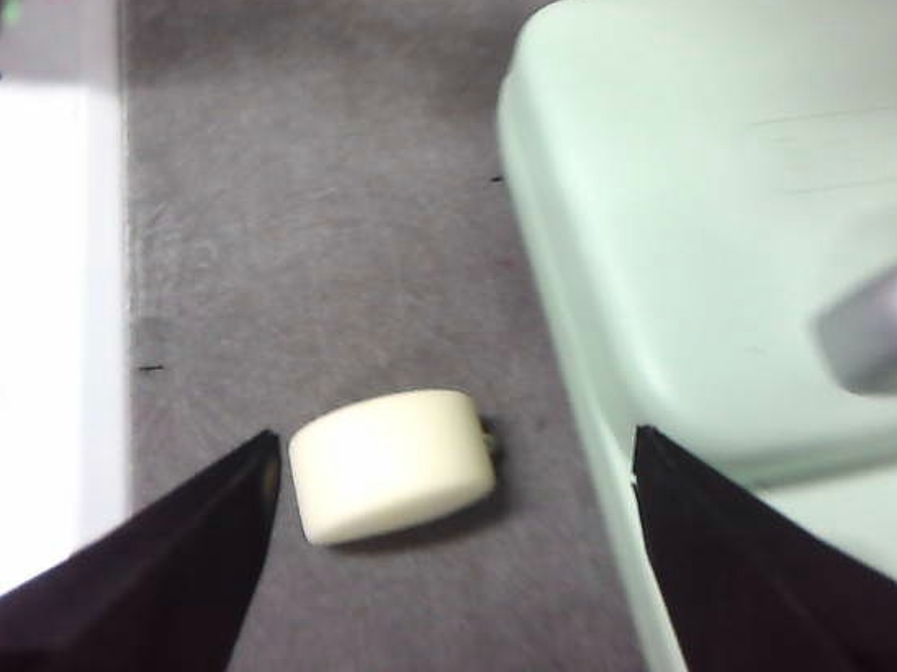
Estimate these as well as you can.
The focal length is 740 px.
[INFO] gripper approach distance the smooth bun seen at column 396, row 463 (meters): 0.084
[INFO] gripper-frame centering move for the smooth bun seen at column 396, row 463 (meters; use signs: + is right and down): [-0.019, 0.061]
